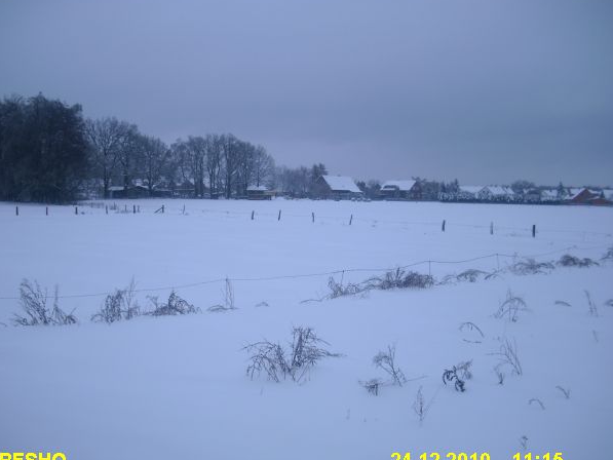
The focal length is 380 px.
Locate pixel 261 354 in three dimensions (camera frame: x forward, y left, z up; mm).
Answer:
(4558, 556, -1532)

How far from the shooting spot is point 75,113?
182 ft

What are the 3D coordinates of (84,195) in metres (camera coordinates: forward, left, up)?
(71.84, 42.86, 6.59)

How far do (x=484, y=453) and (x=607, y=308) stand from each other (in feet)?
18.0

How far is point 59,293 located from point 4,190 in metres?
57.6

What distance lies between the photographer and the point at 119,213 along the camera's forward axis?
41091mm

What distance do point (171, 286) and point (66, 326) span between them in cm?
497

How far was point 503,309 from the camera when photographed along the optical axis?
269 inches

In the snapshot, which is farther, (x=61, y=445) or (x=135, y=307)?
(x=135, y=307)

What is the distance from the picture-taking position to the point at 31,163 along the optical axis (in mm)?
52592

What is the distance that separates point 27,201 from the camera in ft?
177

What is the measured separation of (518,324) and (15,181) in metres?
64.0

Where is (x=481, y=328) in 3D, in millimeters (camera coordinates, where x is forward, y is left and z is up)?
(5881, -2720, -1535)

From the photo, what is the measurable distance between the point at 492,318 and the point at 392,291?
2.54 metres

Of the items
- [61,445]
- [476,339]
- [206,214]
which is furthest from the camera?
[206,214]

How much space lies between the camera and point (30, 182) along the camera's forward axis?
170 ft

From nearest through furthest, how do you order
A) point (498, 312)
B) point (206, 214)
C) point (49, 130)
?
point (498, 312)
point (206, 214)
point (49, 130)

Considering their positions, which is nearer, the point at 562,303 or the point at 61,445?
the point at 61,445

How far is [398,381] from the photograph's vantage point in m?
4.05

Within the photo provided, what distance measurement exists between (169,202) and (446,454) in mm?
72086

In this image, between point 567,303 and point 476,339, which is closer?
point 476,339

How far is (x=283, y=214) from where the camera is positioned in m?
46.7

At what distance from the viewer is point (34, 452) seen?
118 inches
